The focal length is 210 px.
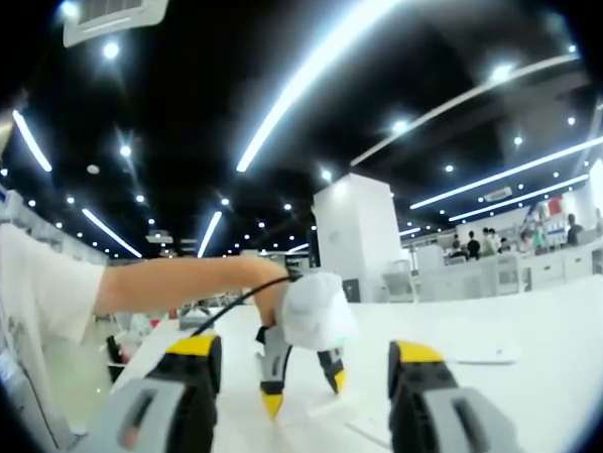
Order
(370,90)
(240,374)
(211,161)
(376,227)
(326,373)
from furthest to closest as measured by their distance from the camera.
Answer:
(376,227) > (211,161) > (370,90) > (240,374) > (326,373)

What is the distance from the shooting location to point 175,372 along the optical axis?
0.06 m

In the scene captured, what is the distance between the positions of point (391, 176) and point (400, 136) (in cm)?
107.3

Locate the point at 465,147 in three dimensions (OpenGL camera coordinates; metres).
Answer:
(2.905, 1.472, -2.743)

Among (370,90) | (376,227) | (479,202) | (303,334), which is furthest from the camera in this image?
(479,202)

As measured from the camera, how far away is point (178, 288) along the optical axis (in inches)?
9.30

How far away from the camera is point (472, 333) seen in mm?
338

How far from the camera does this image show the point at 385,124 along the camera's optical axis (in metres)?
2.47

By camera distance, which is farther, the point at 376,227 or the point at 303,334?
the point at 376,227

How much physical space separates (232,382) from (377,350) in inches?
12.99

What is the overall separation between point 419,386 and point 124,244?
20.056 feet

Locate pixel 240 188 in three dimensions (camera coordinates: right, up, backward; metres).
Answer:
(-1.094, 0.699, -3.660)

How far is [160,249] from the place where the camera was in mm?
4831

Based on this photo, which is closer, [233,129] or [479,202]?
[233,129]

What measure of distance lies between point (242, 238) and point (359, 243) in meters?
3.09

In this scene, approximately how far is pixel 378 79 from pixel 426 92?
67.6 centimetres

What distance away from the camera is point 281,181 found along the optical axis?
11.996ft

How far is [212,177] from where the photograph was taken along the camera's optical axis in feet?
10.59

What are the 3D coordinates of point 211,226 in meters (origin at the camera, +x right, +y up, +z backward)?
(-2.156, 0.022, -4.742)

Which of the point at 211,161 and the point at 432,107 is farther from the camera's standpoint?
the point at 211,161

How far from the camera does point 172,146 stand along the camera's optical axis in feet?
7.82

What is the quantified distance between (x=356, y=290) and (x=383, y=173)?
2.20 meters

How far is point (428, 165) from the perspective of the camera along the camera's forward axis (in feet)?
10.98
